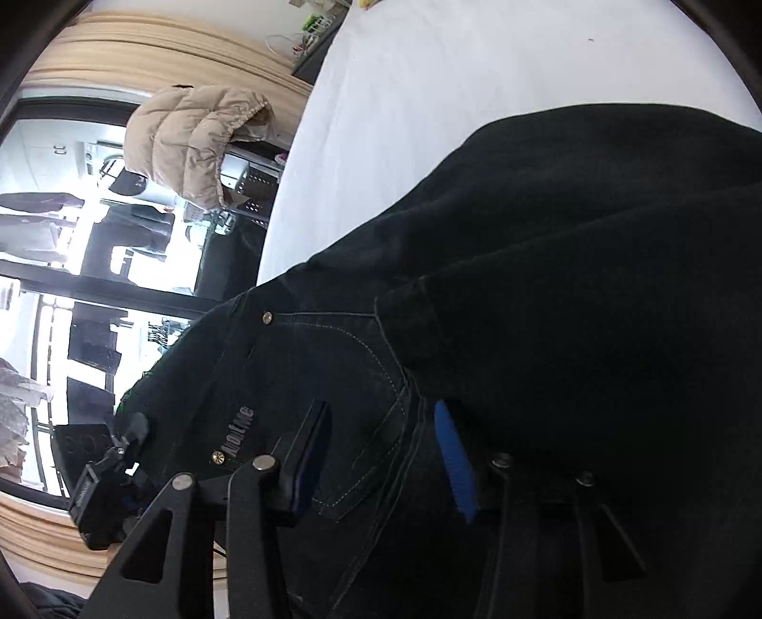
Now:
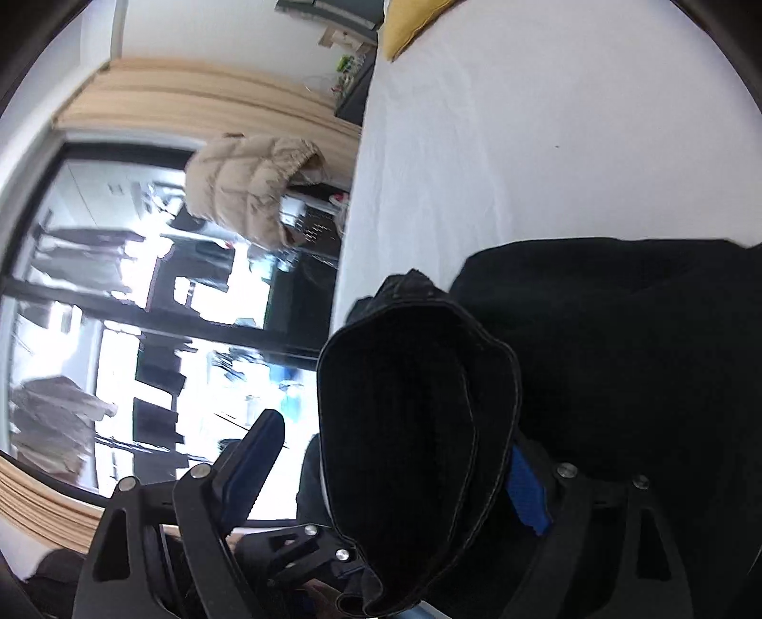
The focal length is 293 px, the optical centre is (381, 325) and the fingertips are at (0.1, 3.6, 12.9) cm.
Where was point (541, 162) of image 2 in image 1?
[560, 59]
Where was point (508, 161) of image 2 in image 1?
[510, 60]
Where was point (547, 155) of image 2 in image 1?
[568, 53]
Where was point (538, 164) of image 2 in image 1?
[555, 61]
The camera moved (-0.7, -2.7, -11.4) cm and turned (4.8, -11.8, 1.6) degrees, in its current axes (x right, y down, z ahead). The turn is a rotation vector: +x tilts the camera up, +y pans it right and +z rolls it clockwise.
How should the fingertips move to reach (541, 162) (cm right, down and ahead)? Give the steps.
In image 1: (560, 59)
Lens distortion: too large to triangulate
Depth by eye: about 19.2 cm
Right of the camera: about 13.6 cm
Down from the camera: about -13.8 cm
From the fingertips = (right, down, depth) - fingertips = (13.6, -13.8, 19.2) - (0.1, 3.6, 12.9) = (13.5, -17.4, 6.3) cm
Between the fingers? no
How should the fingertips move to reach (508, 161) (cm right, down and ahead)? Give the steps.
In image 1: (510, 60)
Lens distortion: too large to triangulate
Depth by eye: about 22.6 cm
Right of the camera: about 12.1 cm
Down from the camera: about -15.5 cm
From the fingertips = (right, down, depth) - fingertips = (12.1, -15.5, 22.6) - (0.1, 3.6, 12.9) = (12.0, -19.1, 9.7) cm
Between the fingers? no
